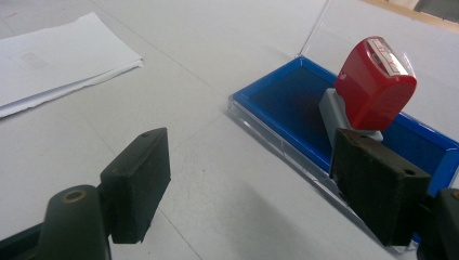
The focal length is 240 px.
Give me the range from the camera to the red stamp. Answer: ~11.4 cm
Is the red stamp more than 2 cm wide, edge to edge? (yes/no) Answer: yes
